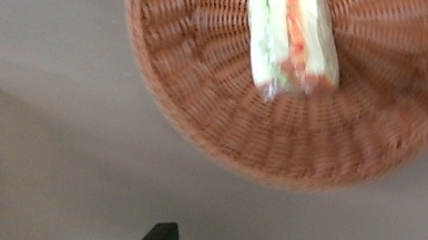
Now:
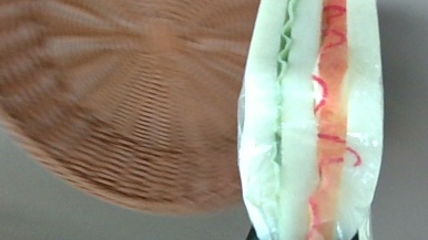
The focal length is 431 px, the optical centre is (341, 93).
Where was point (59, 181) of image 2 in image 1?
[174, 148]
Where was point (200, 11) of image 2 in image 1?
out of view
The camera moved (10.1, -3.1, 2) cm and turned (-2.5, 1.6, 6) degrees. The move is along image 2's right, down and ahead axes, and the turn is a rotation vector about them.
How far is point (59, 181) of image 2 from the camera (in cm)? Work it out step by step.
Same point in image 1: (174, 148)
Lens distortion: small
Without the rotation = (174, 148) rotated by (2.5, -1.6, -6) degrees = (167, 147)
Shift in x = 167 - 59 = 108 px
Pixels from centre = 167 - 341 = -174 px
Depth = (focal length · move right - pixels from centre · move ahead) / shift = (431 · 10.1 - (-174) · 2) / 108 = (4353.1 - (-348)) / 108 = 4701.1 / 108 = 43.5 cm
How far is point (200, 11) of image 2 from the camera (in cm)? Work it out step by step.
Same point in image 1: out of view, so can't triangulate
Depth ≈ 35.4 cm
